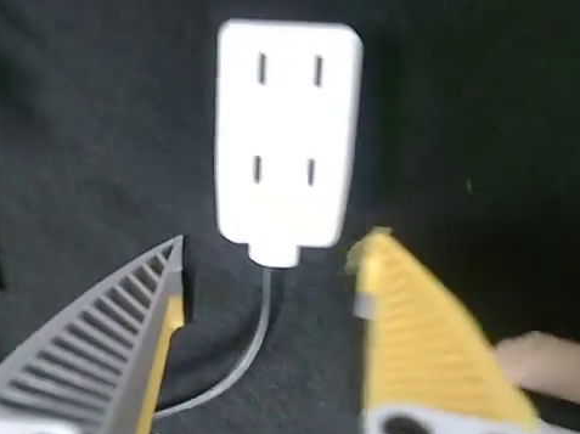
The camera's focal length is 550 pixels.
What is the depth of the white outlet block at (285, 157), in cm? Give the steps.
Actual size ~ 5.7 cm
Opposite edges: (281, 268), (291, 22)
Apparent size = sqrt((291 - 281)**2 + (268 - 22)**2) = 246 px
Distance from the camera = focal length * actual size / apparent size = 550 * 5.7 / 246 = 12.7 cm
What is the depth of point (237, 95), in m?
0.12
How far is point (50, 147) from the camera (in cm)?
16.4
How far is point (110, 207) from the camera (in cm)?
16.3
